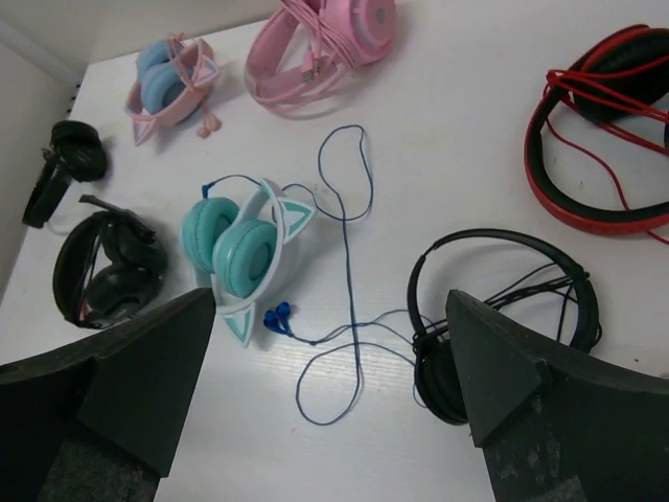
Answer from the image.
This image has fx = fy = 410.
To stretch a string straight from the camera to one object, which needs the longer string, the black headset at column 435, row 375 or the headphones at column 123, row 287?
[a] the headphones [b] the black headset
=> [a]
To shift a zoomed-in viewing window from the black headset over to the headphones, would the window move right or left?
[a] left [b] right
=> [a]
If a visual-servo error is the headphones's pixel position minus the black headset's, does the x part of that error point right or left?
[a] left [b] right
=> [a]
